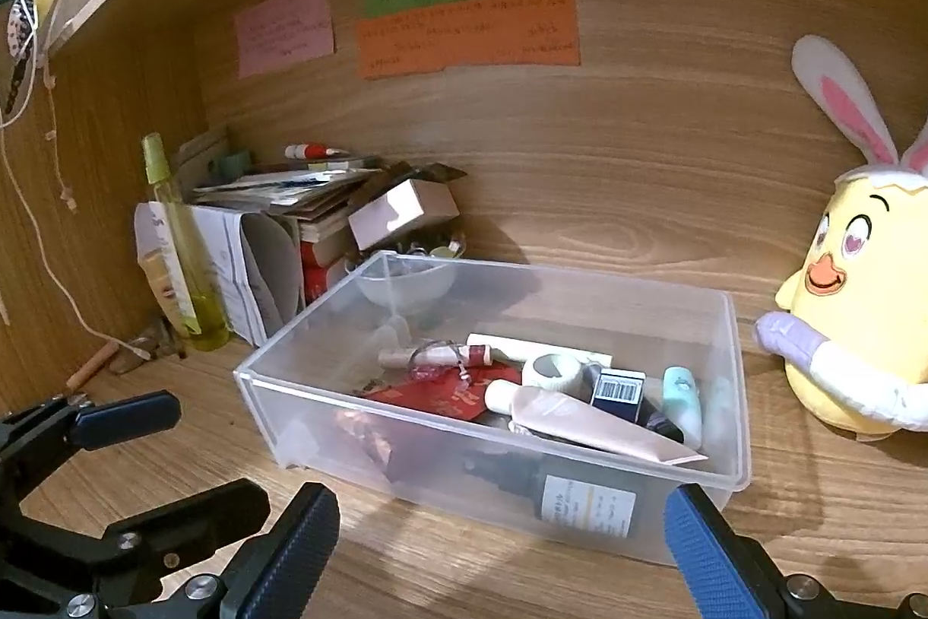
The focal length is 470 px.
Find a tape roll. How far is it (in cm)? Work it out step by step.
Position in the image: (555, 372)
Opposite edges: (524, 365), (582, 377)
Apparent size = sqrt((582 - 524)^2 + (377 - 365)^2) = 59 px
Physical size ≈ 3.8 cm
Depth = focal length * physical size / apparent size = 470 * 3.8 / 59 = 30.3 cm
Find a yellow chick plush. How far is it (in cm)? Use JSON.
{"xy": [876, 321], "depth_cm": 19.5}
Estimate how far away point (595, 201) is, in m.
0.374
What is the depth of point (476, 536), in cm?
23.3
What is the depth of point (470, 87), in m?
0.353
